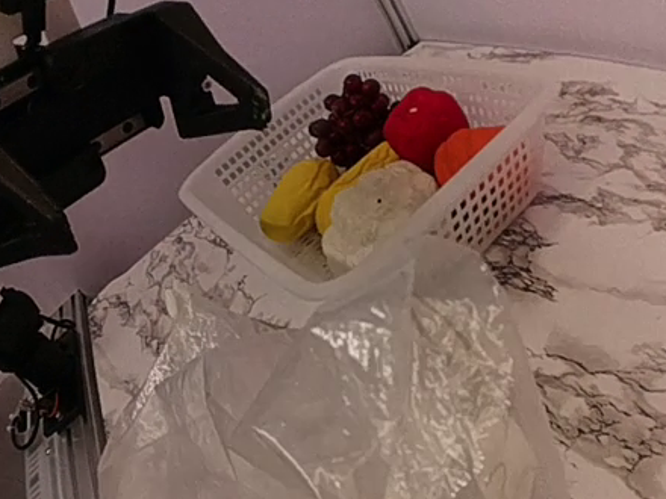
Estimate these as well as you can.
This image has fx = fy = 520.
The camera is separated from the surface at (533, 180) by 0.41 m.
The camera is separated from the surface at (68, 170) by 0.21 m.
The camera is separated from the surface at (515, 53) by 0.65 m.
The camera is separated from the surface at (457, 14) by 0.76 m.
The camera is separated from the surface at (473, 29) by 0.75 m.
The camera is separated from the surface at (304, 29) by 0.84 m.
